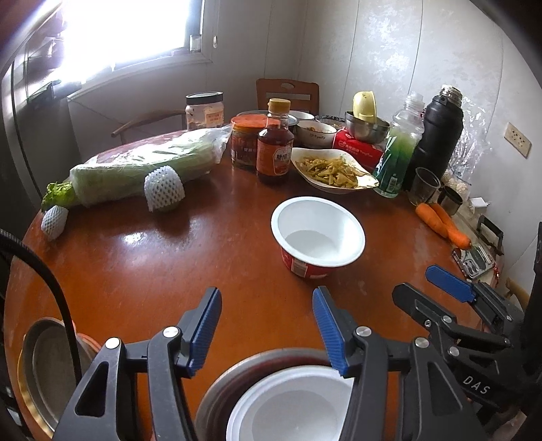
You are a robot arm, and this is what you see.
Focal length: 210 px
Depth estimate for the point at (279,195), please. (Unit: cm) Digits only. 34.8
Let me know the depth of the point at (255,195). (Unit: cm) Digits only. 34.3
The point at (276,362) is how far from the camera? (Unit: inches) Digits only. 5.3
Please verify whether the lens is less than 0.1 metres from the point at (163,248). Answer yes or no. No.
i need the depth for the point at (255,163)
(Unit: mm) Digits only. 382
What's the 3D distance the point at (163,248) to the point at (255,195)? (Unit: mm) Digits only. 172
